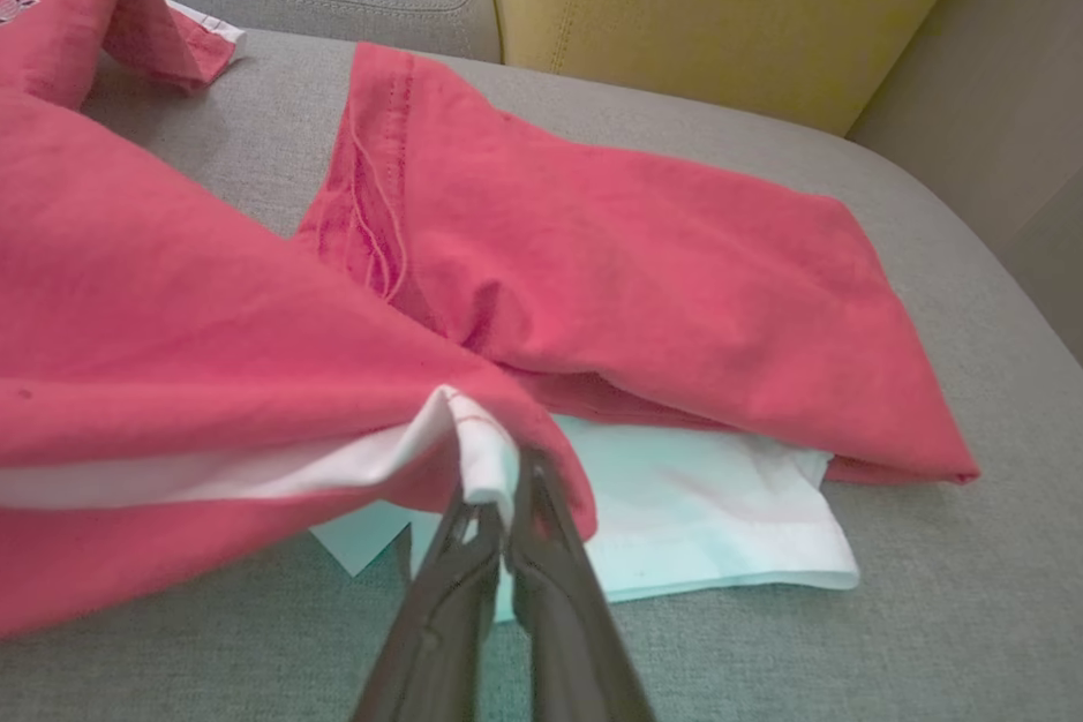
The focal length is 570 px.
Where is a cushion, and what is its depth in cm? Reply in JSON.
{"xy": [717, 31], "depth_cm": 42.7}
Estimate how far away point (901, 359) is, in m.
0.191
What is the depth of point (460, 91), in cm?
17.5
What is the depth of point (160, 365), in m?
0.117
